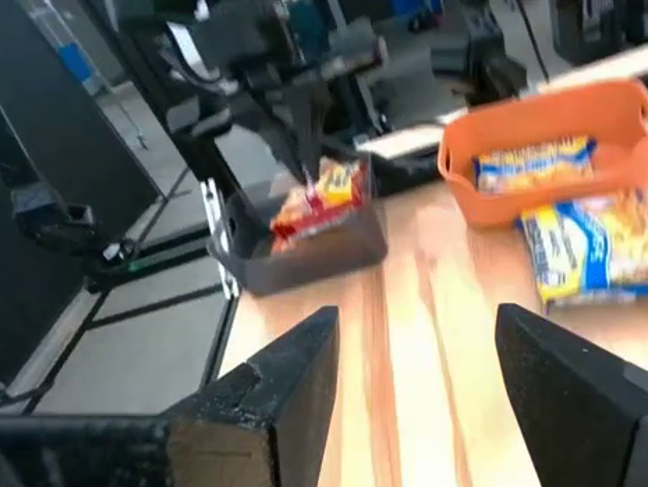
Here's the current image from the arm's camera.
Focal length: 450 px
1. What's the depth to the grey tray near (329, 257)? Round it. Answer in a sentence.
From where the picture was taken, the grey tray near (329, 257) is about 0.5 metres away.
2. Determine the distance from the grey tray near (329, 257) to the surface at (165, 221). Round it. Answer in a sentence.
In the real scene, the grey tray near (329, 257) and the surface at (165, 221) are separated by 3.0 metres, point to point.
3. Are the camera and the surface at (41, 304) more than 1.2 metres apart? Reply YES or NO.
YES.
